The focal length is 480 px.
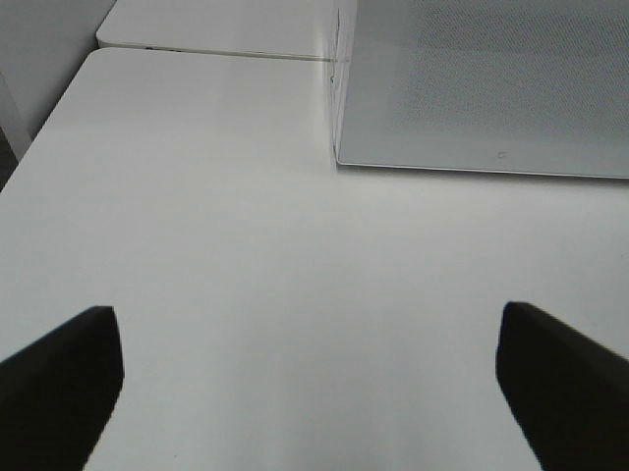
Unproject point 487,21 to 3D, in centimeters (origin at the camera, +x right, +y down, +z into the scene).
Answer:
(14.4, -15.9, 40.3)

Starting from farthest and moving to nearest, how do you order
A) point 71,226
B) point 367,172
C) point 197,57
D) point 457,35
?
point 197,57
point 367,172
point 71,226
point 457,35

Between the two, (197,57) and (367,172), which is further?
(197,57)

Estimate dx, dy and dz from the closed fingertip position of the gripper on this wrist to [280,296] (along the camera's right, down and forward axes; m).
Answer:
(-0.028, 0.041, 0.303)

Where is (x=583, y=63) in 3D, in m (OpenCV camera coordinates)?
(0.235, -0.132, 0.426)

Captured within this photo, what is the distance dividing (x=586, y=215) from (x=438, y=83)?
8.14 inches

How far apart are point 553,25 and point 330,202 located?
0.822 feet

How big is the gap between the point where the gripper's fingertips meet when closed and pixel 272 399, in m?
0.268

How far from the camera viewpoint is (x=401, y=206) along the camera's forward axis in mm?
498

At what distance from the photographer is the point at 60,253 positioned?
1.473 feet

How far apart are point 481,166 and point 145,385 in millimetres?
383

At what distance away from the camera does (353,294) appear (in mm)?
427

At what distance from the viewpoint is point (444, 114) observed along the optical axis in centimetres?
47.0

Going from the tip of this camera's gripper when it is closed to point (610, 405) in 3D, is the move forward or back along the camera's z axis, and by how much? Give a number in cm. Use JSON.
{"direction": "back", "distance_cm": 3.9}

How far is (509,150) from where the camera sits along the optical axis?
19.64 inches

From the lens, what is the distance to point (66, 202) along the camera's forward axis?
49.3 centimetres

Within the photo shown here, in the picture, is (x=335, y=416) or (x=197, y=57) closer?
(x=335, y=416)

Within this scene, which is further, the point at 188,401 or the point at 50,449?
the point at 188,401

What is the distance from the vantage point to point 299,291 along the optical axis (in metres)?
0.429

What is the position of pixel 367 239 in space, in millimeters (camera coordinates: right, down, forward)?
(53, 25, 469)

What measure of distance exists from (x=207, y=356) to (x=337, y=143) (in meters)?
0.246

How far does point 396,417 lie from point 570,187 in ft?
1.057

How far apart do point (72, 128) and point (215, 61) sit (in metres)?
0.212

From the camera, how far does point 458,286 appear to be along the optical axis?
435 millimetres

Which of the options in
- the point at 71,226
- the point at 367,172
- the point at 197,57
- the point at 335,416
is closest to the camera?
the point at 335,416

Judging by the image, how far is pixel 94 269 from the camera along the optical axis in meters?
0.438

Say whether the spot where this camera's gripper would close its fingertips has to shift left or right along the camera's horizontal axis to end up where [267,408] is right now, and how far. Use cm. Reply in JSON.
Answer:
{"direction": "left", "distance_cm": 3.3}
